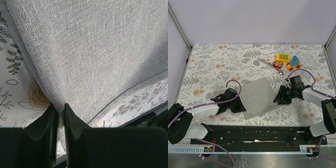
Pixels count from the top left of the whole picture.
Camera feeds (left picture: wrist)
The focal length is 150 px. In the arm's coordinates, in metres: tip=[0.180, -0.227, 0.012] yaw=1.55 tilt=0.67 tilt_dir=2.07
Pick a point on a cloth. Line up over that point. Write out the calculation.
Cloth: pixel (105, 52)
Spot straight below the gripper: (59, 104)
Gap right in the picture ≈ 0.058 m
Gap up in the picture ≈ 0.041 m
Picture right, in the arm's axes = (cos(yaw), sin(yaw)) = (cos(1.55), sin(1.55)) = (0.021, 1.000)
Picture up, in the arm's axes = (-sin(yaw), cos(yaw)) = (-1.000, 0.021)
Move = gap right × picture right + gap up × picture up = 0.058 × (0.021, 1.000) + 0.041 × (-1.000, 0.021) = (-0.040, 0.059) m
Target = tip + move = (0.180, -0.227) + (-0.040, 0.059) = (0.140, -0.168) m
Length of the move = √((-0.040)² + 0.059²) = 0.071 m
Lined up before the move (within 0.02 m)? 0.071 ≥ 0.02, so no
